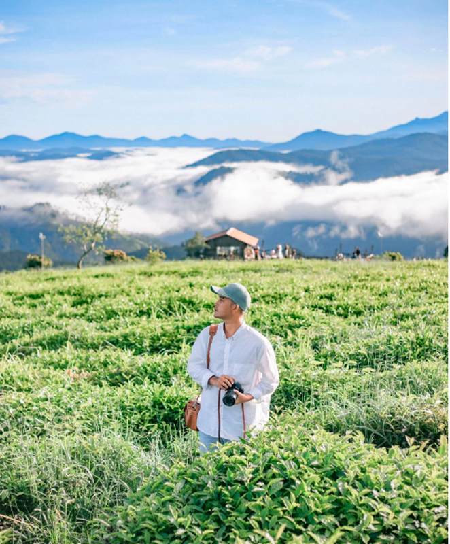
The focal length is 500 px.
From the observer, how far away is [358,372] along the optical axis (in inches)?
299

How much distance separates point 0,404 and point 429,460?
5145mm

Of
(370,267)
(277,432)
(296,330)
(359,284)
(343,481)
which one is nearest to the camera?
(343,481)

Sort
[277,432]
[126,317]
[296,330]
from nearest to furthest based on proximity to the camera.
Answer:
[277,432] → [296,330] → [126,317]

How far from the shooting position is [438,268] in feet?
57.3

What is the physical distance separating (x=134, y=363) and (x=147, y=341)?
1369 mm

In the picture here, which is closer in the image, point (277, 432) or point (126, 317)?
point (277, 432)

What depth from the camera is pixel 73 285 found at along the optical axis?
15891 millimetres

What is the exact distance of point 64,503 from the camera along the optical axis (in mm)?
4426

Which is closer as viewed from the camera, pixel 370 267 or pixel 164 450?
pixel 164 450

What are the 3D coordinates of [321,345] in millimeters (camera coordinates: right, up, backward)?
(1711, -1300, -8945)

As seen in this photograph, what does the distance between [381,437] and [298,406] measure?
1.16 meters

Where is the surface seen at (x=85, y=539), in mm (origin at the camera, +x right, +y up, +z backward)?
(-1091, -2099, -3947)

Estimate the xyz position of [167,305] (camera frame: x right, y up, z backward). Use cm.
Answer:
(-141, -83, -1238)

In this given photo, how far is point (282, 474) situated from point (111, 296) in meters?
11.3

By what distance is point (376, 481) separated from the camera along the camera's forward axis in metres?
3.39

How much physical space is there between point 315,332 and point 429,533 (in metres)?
6.32

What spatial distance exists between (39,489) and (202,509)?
6.77ft

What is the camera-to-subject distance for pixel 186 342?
9.62 meters

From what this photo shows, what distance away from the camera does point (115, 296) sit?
562 inches

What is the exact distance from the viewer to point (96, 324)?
11234 millimetres

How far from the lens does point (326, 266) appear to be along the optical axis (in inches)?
775
